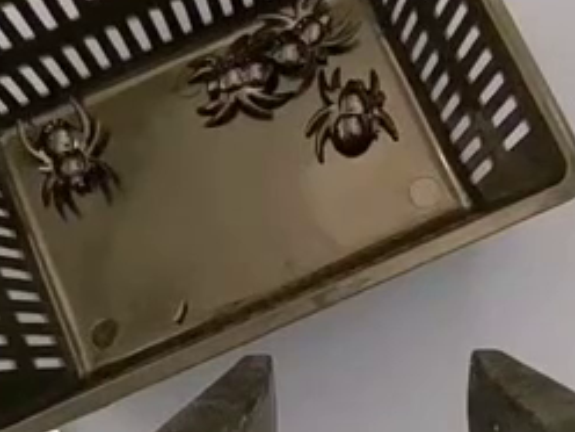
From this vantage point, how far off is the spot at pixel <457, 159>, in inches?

The depth is 8.8 inches.

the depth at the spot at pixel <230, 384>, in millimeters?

Maybe 93 millimeters.

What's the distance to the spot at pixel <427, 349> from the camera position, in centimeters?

21.9 centimeters or so.

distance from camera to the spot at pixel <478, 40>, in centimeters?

That's 19.2 centimeters.

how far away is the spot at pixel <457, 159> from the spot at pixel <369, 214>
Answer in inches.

About 1.2 inches.

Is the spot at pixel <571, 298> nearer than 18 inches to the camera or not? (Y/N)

Y

